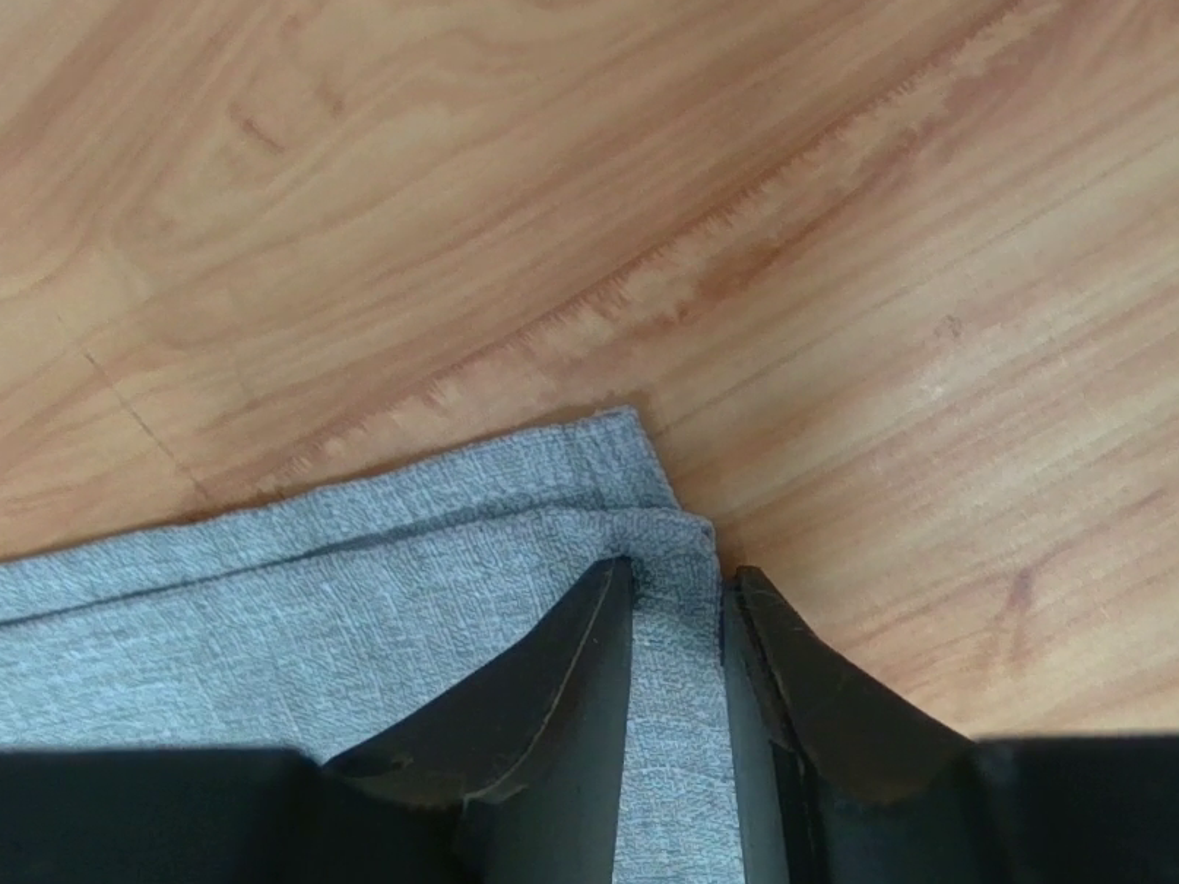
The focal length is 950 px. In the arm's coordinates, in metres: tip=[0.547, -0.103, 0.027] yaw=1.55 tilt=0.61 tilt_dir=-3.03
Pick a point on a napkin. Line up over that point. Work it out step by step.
Napkin: pixel (311, 607)
Where the gripper would land: (681, 579)
Gap right in the picture ≈ -0.063 m
Gap up in the picture ≈ -0.006 m
Picture right, in the arm's axes = (cos(yaw), sin(yaw)) = (cos(1.55), sin(1.55)) = (0.021, 1.000)
Picture up, in the arm's axes = (-sin(yaw), cos(yaw)) = (-1.000, 0.021)
Move = gap right × picture right + gap up × picture up = -0.063 × (0.021, 1.000) + (-0.006) × (-1.000, 0.021) = (0.005, -0.063) m
Goal = tip + move = (0.547, -0.103) + (0.005, -0.063) = (0.552, -0.166) m
Length of the move = √(0.005² + (-0.063)²) = 0.063 m
Lined up already (within 0.02 m)? 0.063 ≥ 0.02, so no
